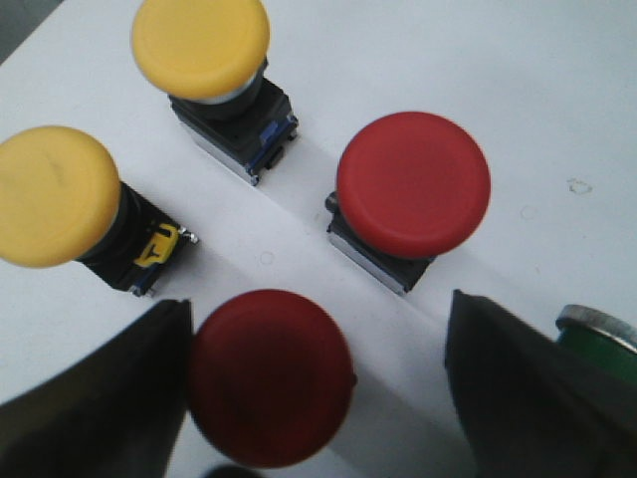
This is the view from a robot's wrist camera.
camera to the point at (77, 459) distance pls
Give it in m. Roughly is fine. Digits only.
0.07
Find the depth of the point at (139, 157). Give it in m. Roughly is fine. Digits only.
0.21
How far into the scene is the point at (260, 239), counting from the camera, in m? Roughly is fine. Digits only.
0.20
Pick the farther one: the point at (609, 344) or the point at (485, 282).
point at (485, 282)
How far from the camera would you say the point at (407, 34) is, in m? Roughly is fine. Digits only.
0.22
Tell me how far into the scene the point at (20, 346) sits, measured from the camera. Give it in m. Roughly is fine. Digits only.
0.19
